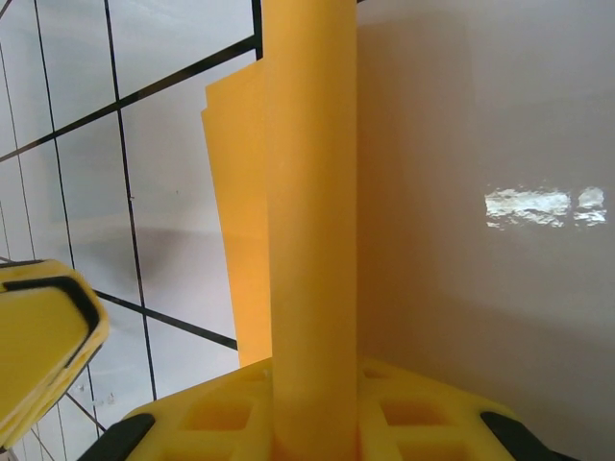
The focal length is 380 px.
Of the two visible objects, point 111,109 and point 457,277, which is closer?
point 457,277

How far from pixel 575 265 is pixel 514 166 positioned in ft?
0.068

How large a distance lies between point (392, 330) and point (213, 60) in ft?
0.335

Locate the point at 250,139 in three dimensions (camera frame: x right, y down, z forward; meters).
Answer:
(-0.018, -0.030, 0.119)

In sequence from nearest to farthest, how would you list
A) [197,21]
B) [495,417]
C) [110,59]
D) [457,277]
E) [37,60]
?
[495,417] → [457,277] → [197,21] → [110,59] → [37,60]

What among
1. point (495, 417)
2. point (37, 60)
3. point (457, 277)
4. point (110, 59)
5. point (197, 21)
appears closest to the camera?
point (495, 417)

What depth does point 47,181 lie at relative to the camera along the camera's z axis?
0.875 ft

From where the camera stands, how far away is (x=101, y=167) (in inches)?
7.84

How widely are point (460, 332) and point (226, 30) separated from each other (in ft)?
0.364

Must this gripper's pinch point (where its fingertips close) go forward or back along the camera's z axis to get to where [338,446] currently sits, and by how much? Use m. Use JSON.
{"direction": "back", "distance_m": 0.036}

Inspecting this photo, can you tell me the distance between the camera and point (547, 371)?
72 mm

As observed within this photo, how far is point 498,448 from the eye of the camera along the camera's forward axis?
0.053m

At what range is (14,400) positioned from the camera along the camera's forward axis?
0.084 m

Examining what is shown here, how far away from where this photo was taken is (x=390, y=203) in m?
0.090

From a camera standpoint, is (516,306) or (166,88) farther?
(166,88)

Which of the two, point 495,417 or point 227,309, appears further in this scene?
point 227,309

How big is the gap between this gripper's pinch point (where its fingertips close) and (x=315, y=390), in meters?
0.039

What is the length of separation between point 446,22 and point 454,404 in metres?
0.073

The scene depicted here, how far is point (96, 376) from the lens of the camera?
253 millimetres

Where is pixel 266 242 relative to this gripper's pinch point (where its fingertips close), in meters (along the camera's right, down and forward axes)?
(-0.015, -0.032, 0.027)

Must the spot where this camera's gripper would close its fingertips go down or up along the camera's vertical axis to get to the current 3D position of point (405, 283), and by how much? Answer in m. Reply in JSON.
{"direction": "up", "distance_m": 0.023}

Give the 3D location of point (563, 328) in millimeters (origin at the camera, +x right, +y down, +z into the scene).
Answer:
(47, 17, 70)

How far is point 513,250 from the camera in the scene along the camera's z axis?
7.3cm

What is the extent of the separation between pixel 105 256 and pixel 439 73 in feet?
0.661

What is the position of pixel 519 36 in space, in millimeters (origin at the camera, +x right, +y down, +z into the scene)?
(38, -36, 68)

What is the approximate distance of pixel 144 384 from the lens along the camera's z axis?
201 mm

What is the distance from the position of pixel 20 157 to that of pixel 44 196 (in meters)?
0.061
